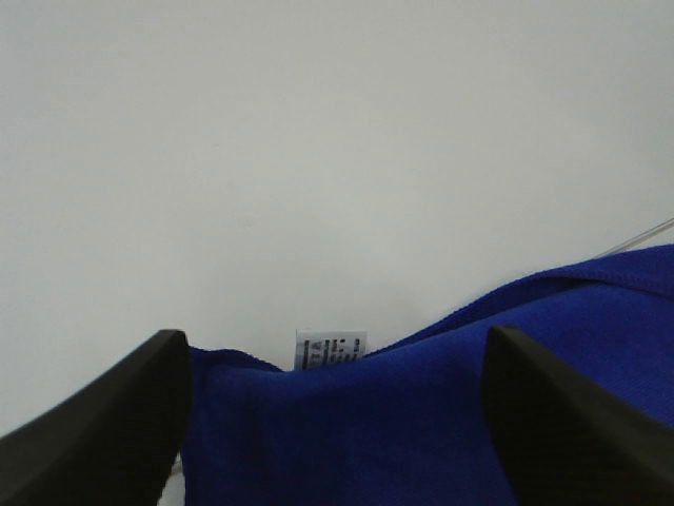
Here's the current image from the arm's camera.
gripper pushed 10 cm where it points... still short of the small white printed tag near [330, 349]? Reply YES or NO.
NO

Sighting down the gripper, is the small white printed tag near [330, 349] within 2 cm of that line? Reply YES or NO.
NO

